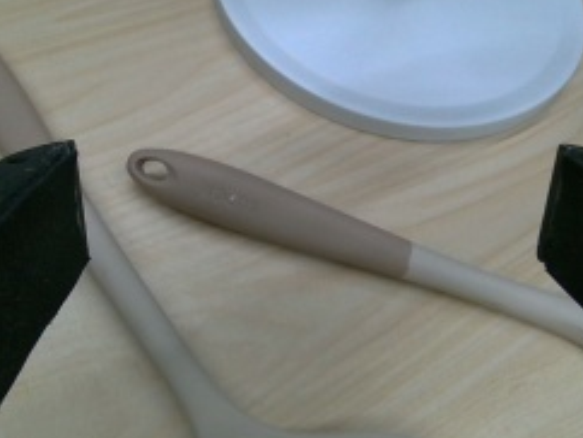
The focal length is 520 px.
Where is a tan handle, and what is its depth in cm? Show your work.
Position in the image: (201, 186)
Edges: (129, 164), (408, 257)
Apparent span = sqrt((408 - 129)^2 + (257 - 164)^2) = 294 px
Physical span: about 11.6 cm
Distance from the camera = focal length * physical span / apparent span = 520 * 11.6 / 294 = 20.5 cm
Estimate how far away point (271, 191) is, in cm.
20.5
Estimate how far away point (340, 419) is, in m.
0.183
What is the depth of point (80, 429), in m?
0.174
